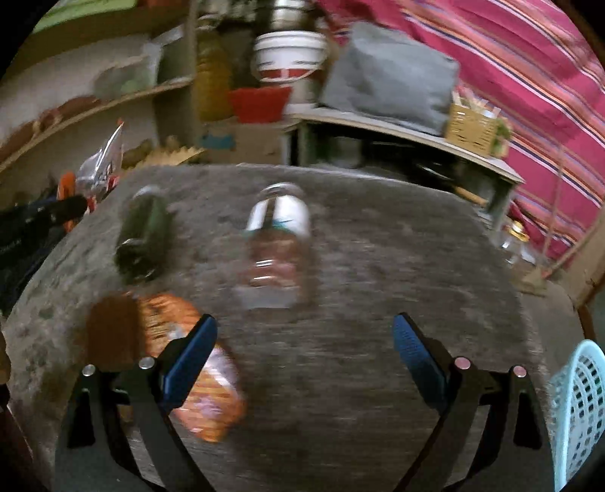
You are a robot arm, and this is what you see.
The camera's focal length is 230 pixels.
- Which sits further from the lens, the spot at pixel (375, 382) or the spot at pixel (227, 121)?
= spot at pixel (227, 121)
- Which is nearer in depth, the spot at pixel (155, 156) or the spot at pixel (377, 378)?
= spot at pixel (377, 378)
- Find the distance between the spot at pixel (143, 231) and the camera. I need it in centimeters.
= 20
